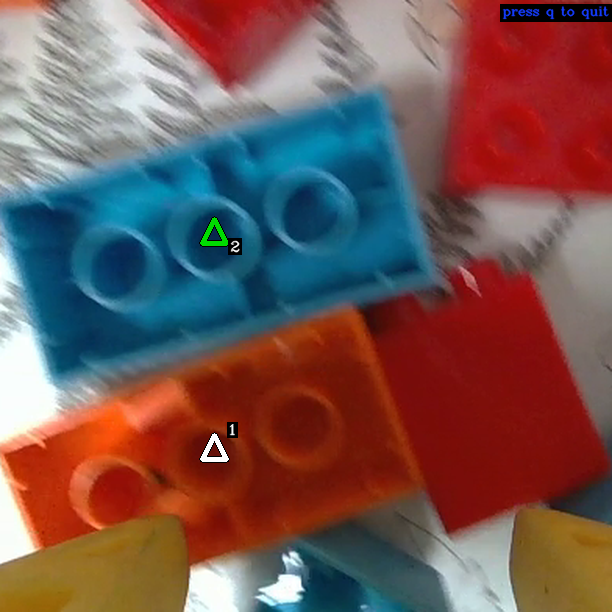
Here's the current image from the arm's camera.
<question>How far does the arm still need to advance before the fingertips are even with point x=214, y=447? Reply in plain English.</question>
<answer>Only counting the approach direction, point x=214, y=447 is forward of the fingertip plane by 0.5 inches.</answer>
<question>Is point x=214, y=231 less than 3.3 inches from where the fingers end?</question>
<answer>yes</answer>
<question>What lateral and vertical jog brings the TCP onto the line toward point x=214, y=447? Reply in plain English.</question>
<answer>The end effector points straight at point x=214, y=447 after shifting 0.9 inches to the left and 0.3 inches up.</answer>
